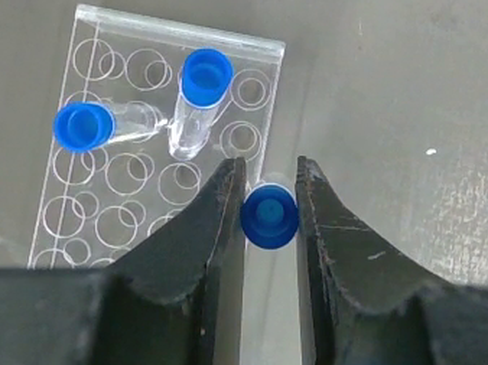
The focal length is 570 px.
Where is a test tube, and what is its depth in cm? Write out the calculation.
Position in the image: (84, 126)
Opposite edges: (110, 103), (110, 143)
Apparent size = 143 - 103 = 40 px
Physical size ≈ 1.1 cm
Distance = focal length · physical size / apparent size = 570 · 1.1 / 40 = 15.7 cm
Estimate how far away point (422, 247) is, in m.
0.233
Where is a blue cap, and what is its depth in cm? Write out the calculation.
Position in the image: (207, 78)
Opposite edges: (192, 103), (218, 50)
Apparent size = √((218 - 192)² + (103 - 50)²) = 59 px
Physical size ≈ 1.5 cm
Distance = focal length · physical size / apparent size = 570 · 1.5 / 59 = 14.5 cm
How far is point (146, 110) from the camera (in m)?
0.222
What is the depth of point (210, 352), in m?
0.066
